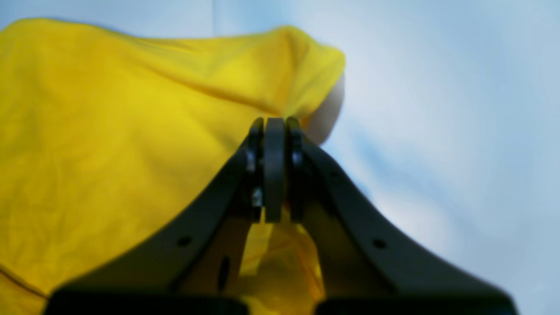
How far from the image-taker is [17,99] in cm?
19.0

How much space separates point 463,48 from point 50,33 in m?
0.303

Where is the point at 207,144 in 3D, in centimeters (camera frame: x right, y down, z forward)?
(-4.7, -0.9, 15.5)

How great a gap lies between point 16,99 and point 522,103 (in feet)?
1.183

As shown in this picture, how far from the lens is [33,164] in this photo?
0.177 meters

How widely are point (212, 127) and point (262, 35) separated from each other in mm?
72

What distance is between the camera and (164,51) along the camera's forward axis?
175 mm

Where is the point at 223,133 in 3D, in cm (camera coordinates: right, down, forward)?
(-3.6, -1.5, 15.4)

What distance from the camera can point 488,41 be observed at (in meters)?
0.142

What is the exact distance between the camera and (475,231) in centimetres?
14.5

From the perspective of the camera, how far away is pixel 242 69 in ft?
0.519

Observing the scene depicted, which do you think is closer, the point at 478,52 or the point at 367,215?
the point at 367,215

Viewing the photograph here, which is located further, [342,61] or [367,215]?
[342,61]

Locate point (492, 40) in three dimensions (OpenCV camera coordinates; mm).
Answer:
(127, -71, 142)

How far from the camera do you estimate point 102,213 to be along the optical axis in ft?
0.555

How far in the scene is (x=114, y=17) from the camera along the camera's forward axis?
186 mm

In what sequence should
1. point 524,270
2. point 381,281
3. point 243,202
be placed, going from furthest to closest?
point 524,270
point 243,202
point 381,281

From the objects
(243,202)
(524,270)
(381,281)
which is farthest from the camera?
(524,270)

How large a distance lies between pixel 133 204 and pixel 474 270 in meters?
0.225

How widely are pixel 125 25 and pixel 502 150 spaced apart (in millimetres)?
275

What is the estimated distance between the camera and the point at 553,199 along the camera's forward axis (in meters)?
0.138

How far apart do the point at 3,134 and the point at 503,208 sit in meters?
0.352

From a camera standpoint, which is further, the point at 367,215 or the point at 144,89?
the point at 144,89
